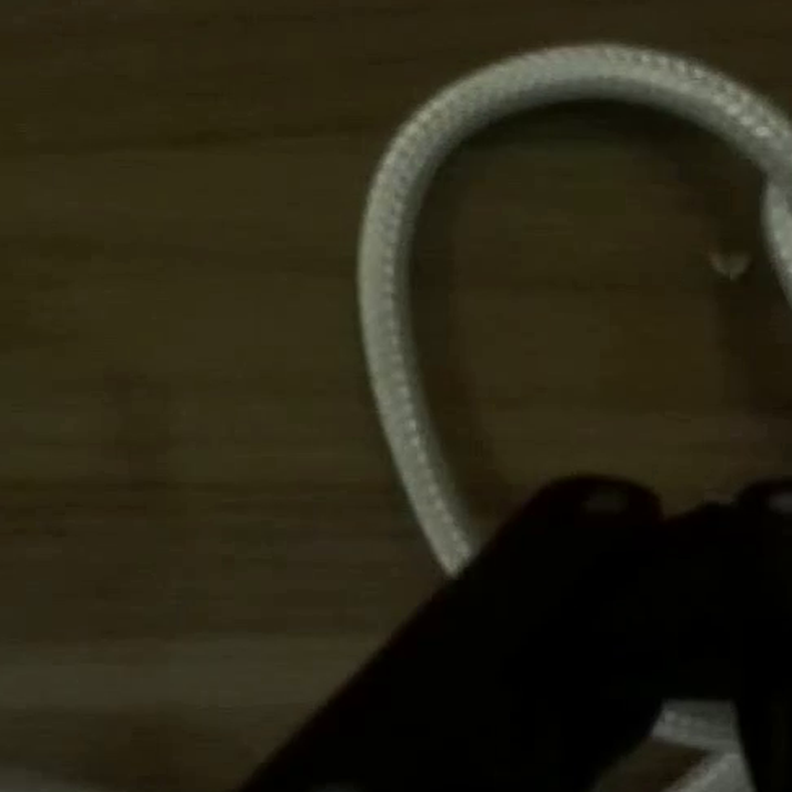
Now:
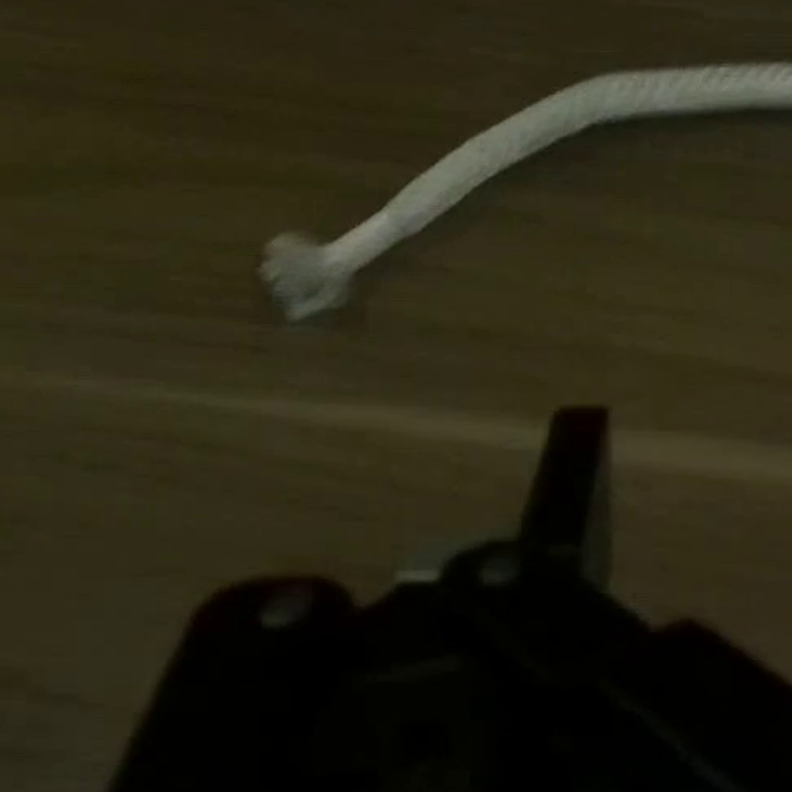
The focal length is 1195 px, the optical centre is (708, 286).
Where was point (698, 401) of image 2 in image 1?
[253, 593]
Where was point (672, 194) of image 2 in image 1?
[34, 142]
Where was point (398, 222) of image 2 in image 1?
out of view
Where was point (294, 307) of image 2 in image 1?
out of view
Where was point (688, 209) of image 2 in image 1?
[85, 171]
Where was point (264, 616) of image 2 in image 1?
on the gripper
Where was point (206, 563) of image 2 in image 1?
out of view
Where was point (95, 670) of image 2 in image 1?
out of view
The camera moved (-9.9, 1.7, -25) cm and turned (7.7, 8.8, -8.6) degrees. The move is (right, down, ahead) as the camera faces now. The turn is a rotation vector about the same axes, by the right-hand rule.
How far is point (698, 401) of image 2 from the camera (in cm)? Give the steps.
In image 1: (253, 593)
Lens distortion: small
Corrected for the turn = (253, 593) rotated by (-7.7, -8.8, 8.6) degrees = (-58, 707)
Parallax in x = -58 - 698 = -756 px
Pixels from centre = -58 - 708 = -766 px
Depth = (focal length · move right - pixels from centre · move ahead) / parallax = (1195 · (-9.9) - (-766) · (-25)) / (-756) = (-11830.5 - 19150) / (-756) = -30980.5 / (-756) = 41.0 cm
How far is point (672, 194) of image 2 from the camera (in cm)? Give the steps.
In image 1: (34, 142)
Lens distortion: small
Corrected for the turn = (34, 142) rotated by (-7.7, -8.8, 8.6) degrees = (-200, 174)
Parallax in x = -200 - 672 = -872 px
Pixels from centre = -200 - 708 = -908 px
Depth = (focal length · move right - pixels from centre · move ahead) / parallax = (1195 · (-9.9) - (-908) · (-25)) / (-872) = (-11830.5 - 22700) / (-872) = -34530.5 / (-872) = 39.6 cm
